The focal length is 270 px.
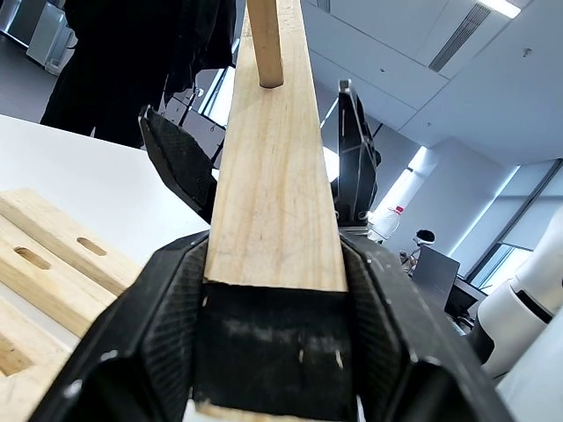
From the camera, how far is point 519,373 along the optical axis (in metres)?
0.171

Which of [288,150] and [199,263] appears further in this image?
[288,150]

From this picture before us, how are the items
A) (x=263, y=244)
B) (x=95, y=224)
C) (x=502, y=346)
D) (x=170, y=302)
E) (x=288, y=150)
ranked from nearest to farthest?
(x=170, y=302) → (x=263, y=244) → (x=288, y=150) → (x=502, y=346) → (x=95, y=224)

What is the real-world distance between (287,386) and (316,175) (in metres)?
0.068

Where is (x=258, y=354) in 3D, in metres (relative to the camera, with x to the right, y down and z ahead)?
(-0.006, 0.032, 0.065)

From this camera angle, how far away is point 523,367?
17.2cm

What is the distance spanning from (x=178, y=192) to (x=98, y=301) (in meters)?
0.167

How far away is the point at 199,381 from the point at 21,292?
0.719 feet

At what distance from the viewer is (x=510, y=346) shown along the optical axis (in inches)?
9.29

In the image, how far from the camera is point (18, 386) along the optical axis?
0.428 ft

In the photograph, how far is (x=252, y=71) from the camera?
137 mm

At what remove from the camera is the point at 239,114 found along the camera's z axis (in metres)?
0.119

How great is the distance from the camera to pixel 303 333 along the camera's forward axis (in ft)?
0.217

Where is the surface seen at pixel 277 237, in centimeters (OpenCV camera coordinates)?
(-0.1, 0.4, 8.5)

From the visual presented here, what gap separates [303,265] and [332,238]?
0.48 inches

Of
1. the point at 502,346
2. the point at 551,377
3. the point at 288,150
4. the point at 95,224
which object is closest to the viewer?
the point at 288,150

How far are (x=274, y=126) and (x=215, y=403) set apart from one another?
100 mm

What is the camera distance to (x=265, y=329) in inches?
2.64

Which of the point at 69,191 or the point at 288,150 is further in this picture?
the point at 69,191

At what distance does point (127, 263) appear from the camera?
0.895 ft

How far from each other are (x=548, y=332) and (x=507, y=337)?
2.69 inches

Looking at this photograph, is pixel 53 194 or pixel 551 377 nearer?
pixel 551 377

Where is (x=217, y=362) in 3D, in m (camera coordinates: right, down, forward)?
(-0.016, 0.034, 0.066)
